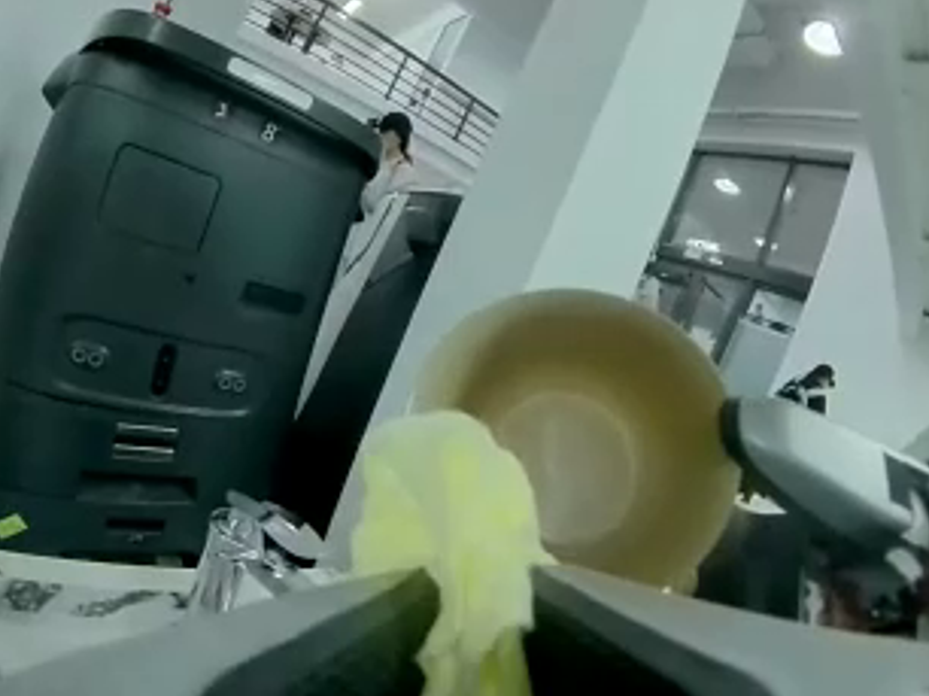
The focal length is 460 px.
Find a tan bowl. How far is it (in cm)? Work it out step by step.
Pixel: (584, 384)
Opposite edges: (489, 308), (713, 543)
Apparent span = sqrt((713 - 489)^2 + (543 - 308)^2) = 325 px
True span: about 11.7 cm
Depth = focal length * true span / apparent span = 460 * 11.7 / 325 = 16.6 cm
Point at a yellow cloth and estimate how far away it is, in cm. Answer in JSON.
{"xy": [450, 506], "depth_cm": 10.4}
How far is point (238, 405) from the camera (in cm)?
74.5
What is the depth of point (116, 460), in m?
0.624
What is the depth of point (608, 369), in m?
0.176
